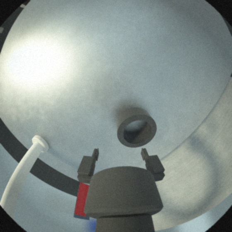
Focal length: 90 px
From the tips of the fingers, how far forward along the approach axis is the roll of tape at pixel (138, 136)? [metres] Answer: 0.105 m.
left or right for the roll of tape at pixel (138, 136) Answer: Right.
